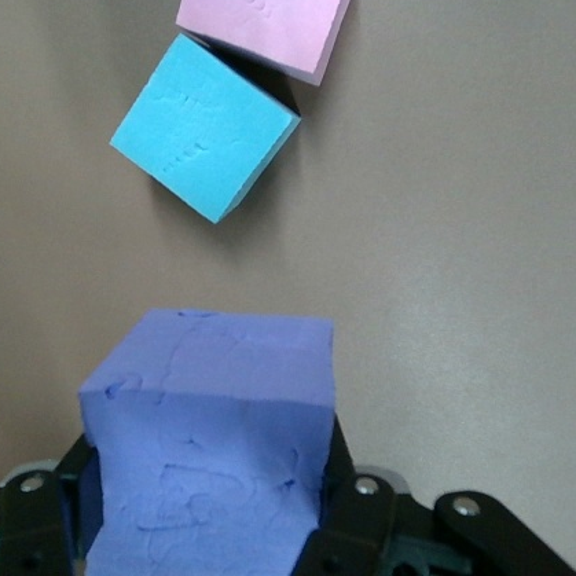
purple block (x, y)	column 211, row 439
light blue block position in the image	column 202, row 124
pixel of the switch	Not in frame
